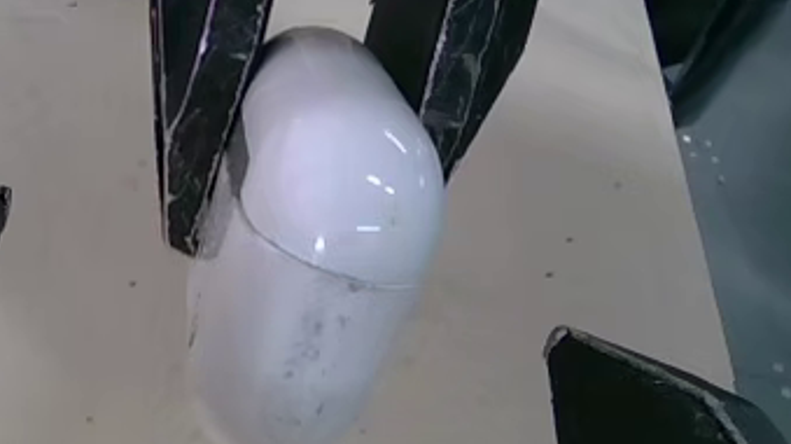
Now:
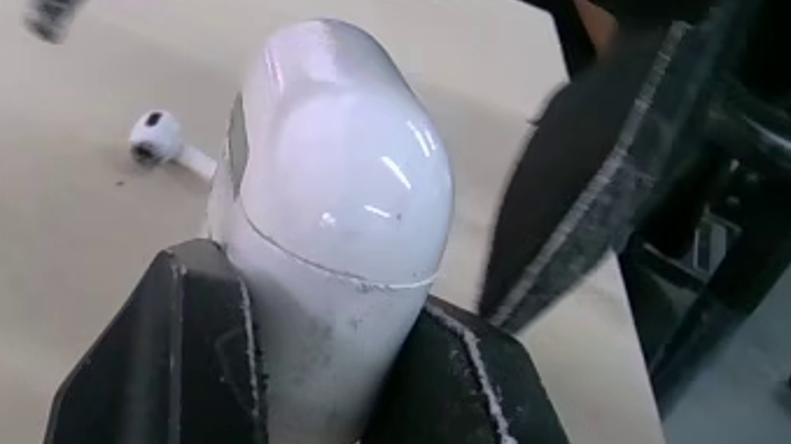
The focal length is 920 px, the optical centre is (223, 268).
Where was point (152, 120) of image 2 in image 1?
out of view
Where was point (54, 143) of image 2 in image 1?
out of view
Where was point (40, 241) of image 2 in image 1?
out of view
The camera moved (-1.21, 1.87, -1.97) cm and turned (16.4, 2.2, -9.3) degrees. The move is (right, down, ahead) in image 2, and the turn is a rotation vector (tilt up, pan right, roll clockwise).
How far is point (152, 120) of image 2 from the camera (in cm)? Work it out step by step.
Match in image 1: out of view, so can't triangulate
Depth ≈ 26.3 cm
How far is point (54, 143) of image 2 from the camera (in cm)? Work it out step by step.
Match in image 1: out of view, so can't triangulate
Depth ≈ 25.9 cm
